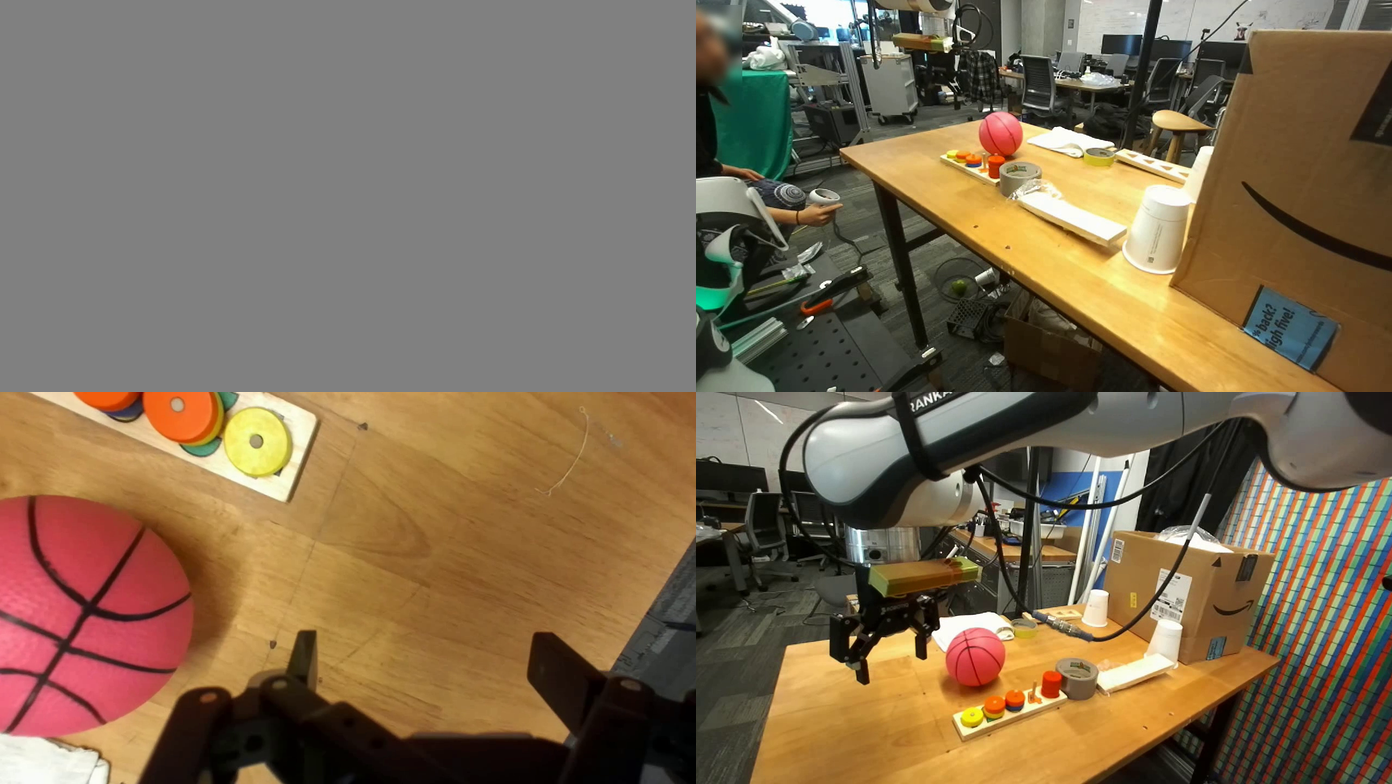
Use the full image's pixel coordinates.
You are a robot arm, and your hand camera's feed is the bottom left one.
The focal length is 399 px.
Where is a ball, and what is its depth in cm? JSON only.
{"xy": [87, 621], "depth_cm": 16.0}
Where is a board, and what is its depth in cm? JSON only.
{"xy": [301, 433], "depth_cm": 22.8}
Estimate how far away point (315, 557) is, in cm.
25.8
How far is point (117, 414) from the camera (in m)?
0.21
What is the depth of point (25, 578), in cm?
15.2
